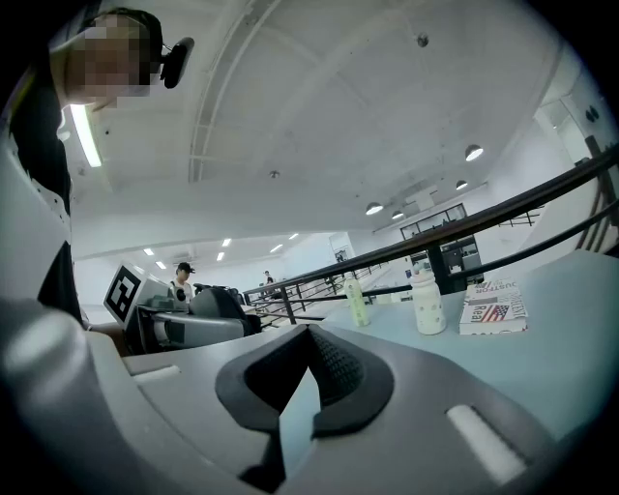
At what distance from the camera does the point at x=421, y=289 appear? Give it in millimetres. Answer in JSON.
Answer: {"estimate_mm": 314}
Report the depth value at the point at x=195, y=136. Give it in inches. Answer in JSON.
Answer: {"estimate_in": 62.9}
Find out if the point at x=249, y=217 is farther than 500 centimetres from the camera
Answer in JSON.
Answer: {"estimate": false}
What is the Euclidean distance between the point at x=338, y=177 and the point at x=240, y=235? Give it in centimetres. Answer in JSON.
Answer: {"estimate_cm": 329.4}
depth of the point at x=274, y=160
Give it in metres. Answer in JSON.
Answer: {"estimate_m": 2.974}
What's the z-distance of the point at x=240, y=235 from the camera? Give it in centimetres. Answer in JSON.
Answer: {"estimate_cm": 309.5}
